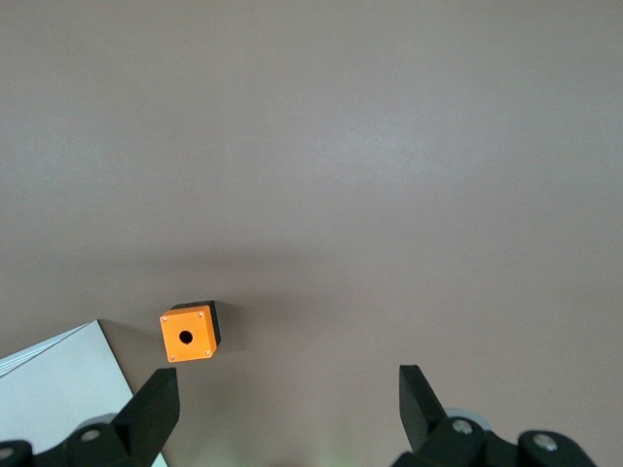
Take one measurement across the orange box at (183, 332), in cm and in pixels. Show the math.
Real size: about 8.7 cm
Opposite edges: (162, 336), (218, 327)
Size in the image = sqrt((218 - 162)^2 + (336 - 327)^2) = 57 px
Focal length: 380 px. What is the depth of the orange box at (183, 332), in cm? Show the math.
Distance = focal length * real size / size in the image = 380 * 8.7 / 57 = 58.0 cm
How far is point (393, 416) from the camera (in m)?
0.67
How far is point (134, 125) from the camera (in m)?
0.61
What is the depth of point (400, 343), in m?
0.65
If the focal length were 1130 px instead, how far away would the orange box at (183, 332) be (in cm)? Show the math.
Distance = focal length * real size / size in the image = 1130 * 8.7 / 57 = 172.5 cm
